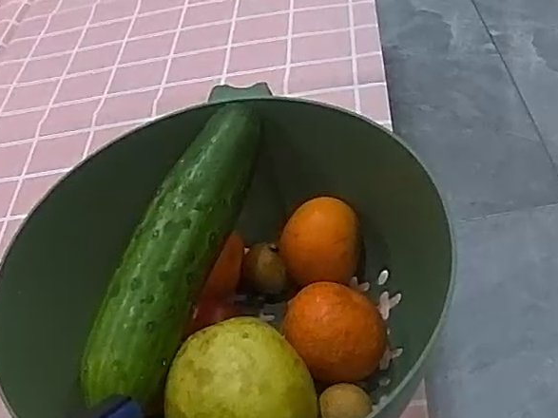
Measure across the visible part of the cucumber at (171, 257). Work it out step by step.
Physical size ≈ 3.5 cm
Opposite edges: (130, 239), (206, 273)
Apparent size = √((206 − 130)² + (273 − 239)²) = 83 px
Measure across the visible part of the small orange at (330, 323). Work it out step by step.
Physical size ≈ 4.6 cm
Opposite edges: (304, 287), (368, 374)
Apparent size = √((368 − 304)² + (374 − 287)²) = 108 px
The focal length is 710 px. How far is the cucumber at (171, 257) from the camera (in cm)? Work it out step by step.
Depth = focal length × physical size / apparent size = 710 × 3.5 / 83 = 29.9 cm
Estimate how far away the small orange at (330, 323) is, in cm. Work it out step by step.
Depth = focal length × physical size / apparent size = 710 × 4.6 / 108 = 30.2 cm
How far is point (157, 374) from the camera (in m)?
0.267
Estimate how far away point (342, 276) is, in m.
0.327
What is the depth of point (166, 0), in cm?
59.1
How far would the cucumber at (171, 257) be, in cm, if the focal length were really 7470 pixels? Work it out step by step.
Depth = focal length × physical size / apparent size = 7470 × 3.5 / 83 = 315.0 cm
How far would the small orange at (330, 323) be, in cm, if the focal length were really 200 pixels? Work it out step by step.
Depth = focal length × physical size / apparent size = 200 × 4.6 / 108 = 8.5 cm
